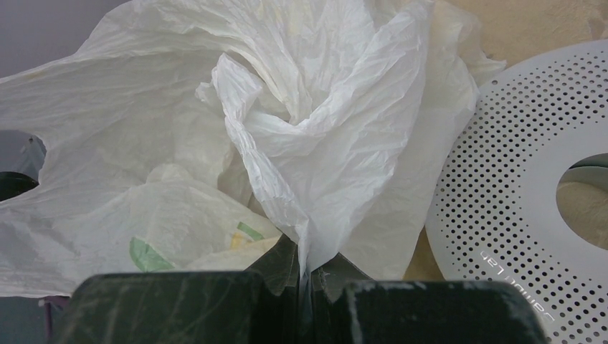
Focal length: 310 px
point [530, 112] z-depth (inches) = 7.5
point [65, 32] or point [533, 244] in front = point [533, 244]
point [462, 241] range from camera (inches) = 7.4
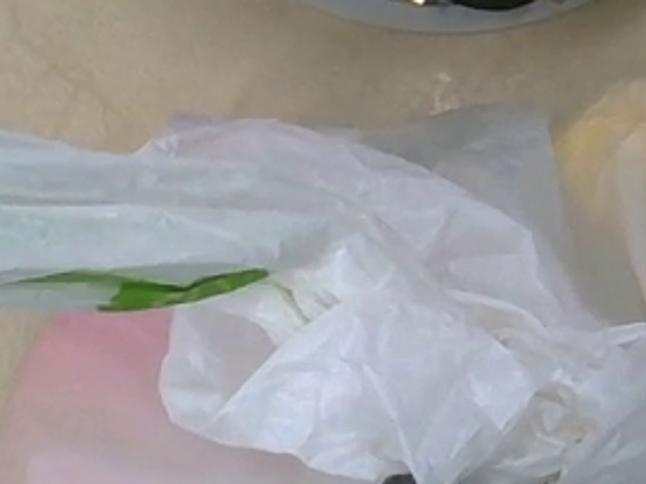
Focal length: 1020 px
point [290, 48] z-depth (inches) = 12.1
point [357, 36] or point [485, 314] in front = point [485, 314]
point [5, 200] range from camera (inches) = 5.5
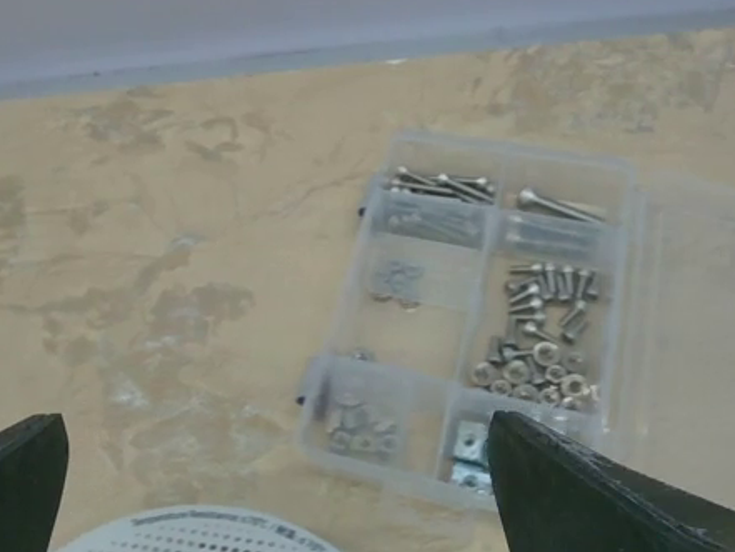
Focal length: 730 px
point [355, 149] z-depth (inches) = 18.5
point [15, 260] range from camera (inches) = 17.2
